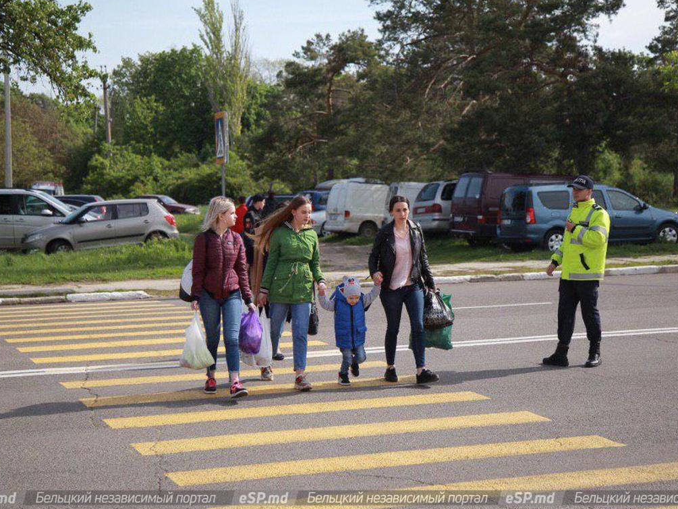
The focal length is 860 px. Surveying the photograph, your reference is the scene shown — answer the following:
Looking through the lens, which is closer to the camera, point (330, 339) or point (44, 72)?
point (330, 339)

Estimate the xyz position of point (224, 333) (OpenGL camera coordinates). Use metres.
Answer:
(-1.05, -0.73, -7.95)

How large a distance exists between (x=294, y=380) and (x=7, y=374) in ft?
9.78

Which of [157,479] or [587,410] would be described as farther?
[587,410]

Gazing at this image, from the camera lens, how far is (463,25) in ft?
115

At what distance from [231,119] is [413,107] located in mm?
40407

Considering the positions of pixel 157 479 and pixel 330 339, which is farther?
pixel 330 339

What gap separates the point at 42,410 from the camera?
24.3 ft

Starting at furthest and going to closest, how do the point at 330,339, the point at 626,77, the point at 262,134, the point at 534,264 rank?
1. the point at 262,134
2. the point at 626,77
3. the point at 534,264
4. the point at 330,339

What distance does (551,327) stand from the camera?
11.8m

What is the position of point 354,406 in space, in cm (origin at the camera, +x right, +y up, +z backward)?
(14, -132, -749)

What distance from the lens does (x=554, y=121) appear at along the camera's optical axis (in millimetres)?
27952

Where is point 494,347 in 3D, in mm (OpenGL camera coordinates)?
(1878, -1126, -10298)

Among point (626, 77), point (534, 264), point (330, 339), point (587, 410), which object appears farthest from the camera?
point (626, 77)

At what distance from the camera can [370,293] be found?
8.66 m

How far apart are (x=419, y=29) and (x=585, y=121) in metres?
10.8

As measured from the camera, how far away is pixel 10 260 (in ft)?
71.2

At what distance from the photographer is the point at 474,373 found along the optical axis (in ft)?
28.9

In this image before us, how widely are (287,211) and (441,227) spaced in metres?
19.3

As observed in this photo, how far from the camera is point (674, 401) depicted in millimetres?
7476

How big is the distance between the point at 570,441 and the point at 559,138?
22985 mm

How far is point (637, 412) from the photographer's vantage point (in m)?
7.11

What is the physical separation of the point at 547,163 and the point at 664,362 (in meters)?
20.7
